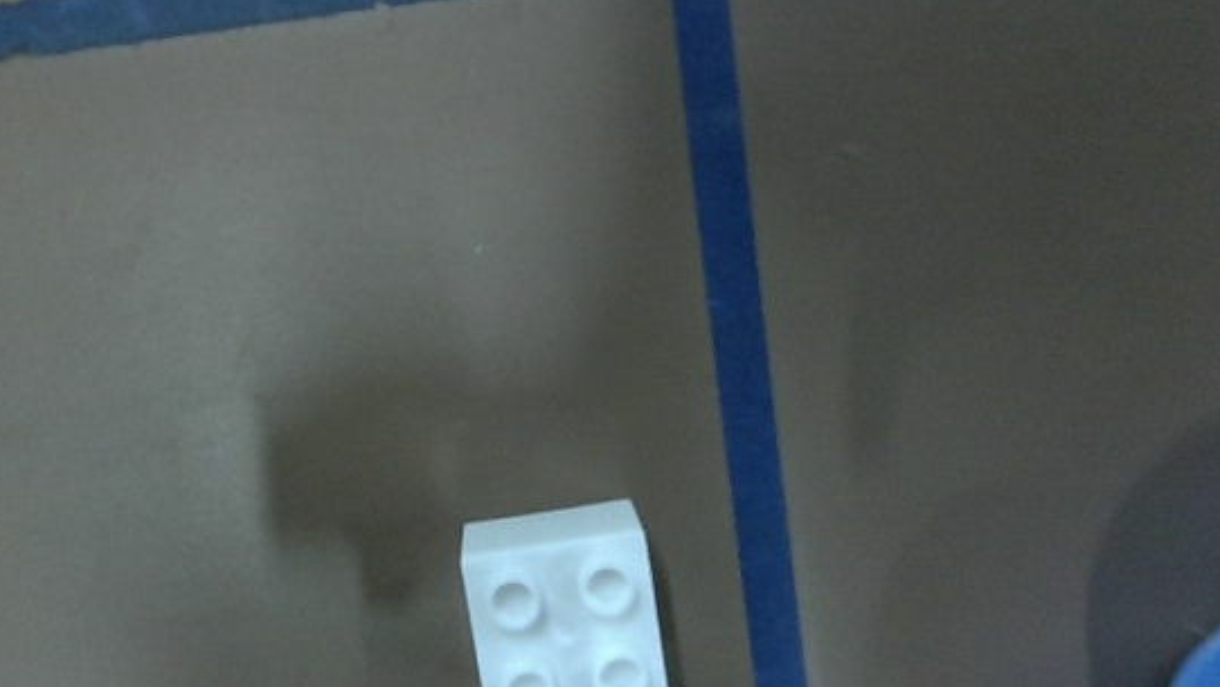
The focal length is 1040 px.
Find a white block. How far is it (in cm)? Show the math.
Pixel: (559, 582)
Edge pixels: (473, 629), (655, 602)
Span in the image = √((655 - 473)² + (629 - 602)²) = 184 px
True span ≈ 3.1 cm
Depth = focal length · true span / span in the image = 1040 · 3.1 / 184 = 17.5 cm
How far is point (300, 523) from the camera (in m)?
0.186
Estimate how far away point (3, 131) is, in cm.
17.5
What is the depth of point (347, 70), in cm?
17.5
